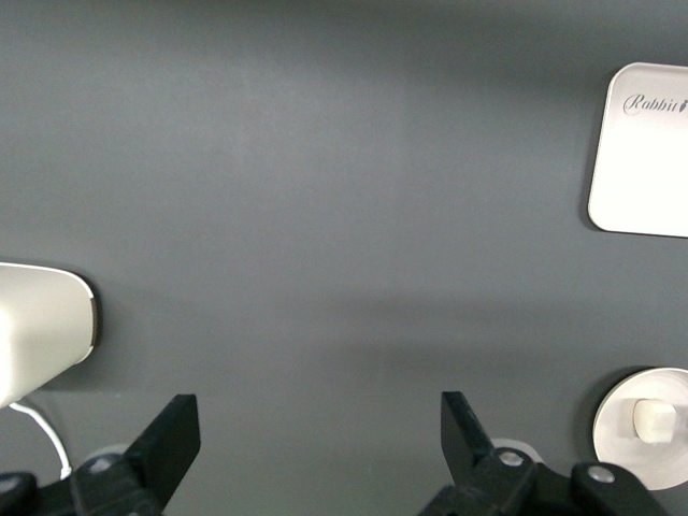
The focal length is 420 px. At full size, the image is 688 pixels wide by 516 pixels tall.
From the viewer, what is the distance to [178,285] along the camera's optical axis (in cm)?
57.9

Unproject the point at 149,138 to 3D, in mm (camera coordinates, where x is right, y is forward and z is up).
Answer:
(-260, 545, 164)

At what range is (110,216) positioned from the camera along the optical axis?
56.0 cm

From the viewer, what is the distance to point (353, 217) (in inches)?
22.52

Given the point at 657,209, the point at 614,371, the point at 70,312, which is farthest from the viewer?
the point at 614,371

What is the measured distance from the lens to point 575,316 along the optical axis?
607 mm

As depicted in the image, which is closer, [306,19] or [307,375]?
[306,19]

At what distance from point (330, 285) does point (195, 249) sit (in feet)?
0.63

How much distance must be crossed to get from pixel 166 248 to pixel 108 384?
221mm

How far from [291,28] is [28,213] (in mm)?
428

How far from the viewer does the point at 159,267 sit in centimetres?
57.4

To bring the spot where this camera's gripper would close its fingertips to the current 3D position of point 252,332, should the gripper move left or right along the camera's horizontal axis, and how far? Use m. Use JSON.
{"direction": "left", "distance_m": 0.126}

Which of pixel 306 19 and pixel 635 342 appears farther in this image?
pixel 635 342

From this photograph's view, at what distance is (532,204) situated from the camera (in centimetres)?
57.7

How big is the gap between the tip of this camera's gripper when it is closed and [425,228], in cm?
44.4

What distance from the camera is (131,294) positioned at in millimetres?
579

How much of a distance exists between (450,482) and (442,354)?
8.36 inches

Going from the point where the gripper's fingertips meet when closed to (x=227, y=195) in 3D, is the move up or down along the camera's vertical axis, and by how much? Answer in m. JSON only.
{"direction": "up", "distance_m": 0.153}

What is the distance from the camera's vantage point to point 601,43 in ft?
1.79

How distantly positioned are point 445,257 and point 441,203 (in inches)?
2.96

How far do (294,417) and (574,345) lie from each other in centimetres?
43.0

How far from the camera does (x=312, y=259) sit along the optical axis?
1.901 feet

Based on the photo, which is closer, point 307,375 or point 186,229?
point 186,229

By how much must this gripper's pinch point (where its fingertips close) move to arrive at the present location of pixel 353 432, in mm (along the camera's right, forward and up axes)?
(19, 461, -194)

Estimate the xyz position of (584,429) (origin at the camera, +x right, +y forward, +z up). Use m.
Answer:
(0.366, 0.638, -0.258)

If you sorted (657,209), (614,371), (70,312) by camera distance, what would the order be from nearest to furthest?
(70,312)
(657,209)
(614,371)

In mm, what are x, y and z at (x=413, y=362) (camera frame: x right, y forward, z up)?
(96, 610, -147)
